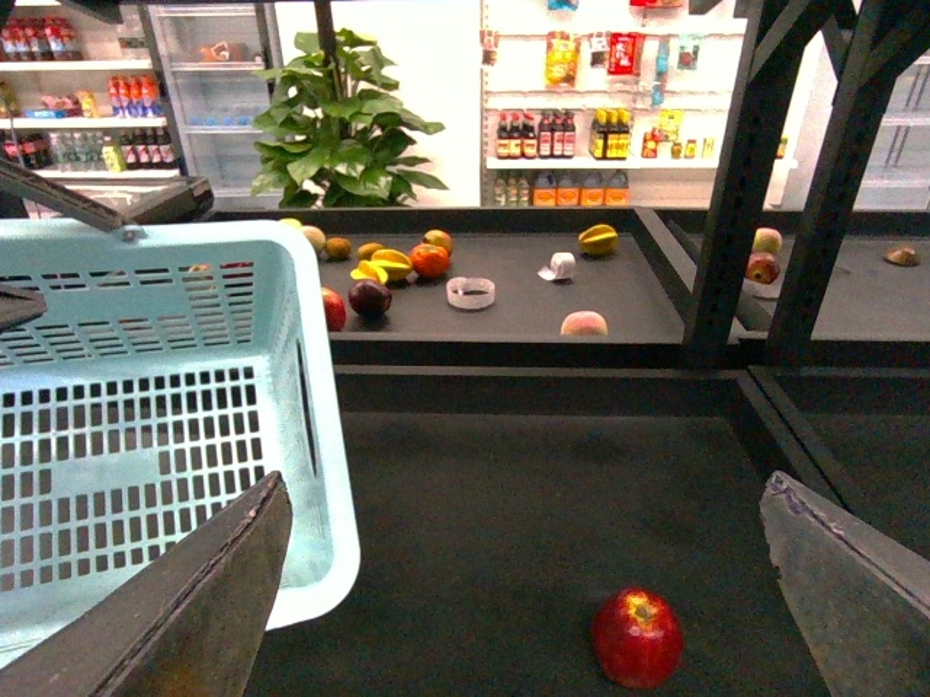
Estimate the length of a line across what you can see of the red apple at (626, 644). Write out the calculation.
Actual size ~ 7.8 cm
Edges: (597, 659), (677, 619)
Size in pixels = sqrt((677 - 597)**2 + (659 - 619)**2) = 89 px
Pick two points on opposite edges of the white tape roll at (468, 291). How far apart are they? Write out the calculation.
Actual size ~ 10.1 cm
Edges: (446, 294), (496, 294)
Size in pixels = 496 - 446 = 50 px
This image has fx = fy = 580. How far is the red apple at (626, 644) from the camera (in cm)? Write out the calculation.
Depth = focal length * actual size / size in pixels = 580 * 7.8 / 89 = 50.8 cm
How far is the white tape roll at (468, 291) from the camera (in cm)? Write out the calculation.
Depth = focal length * actual size / size in pixels = 580 * 10.1 / 50 = 117.2 cm
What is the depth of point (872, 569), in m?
0.074
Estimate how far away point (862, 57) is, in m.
0.667
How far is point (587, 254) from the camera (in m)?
1.409
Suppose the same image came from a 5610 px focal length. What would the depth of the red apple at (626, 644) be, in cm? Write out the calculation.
Depth = focal length * actual size / size in pixels = 5610 * 7.8 / 89 = 491.7 cm
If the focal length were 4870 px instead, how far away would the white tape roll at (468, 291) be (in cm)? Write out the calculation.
Depth = focal length * actual size / size in pixels = 4870 * 10.1 / 50 = 983.7 cm
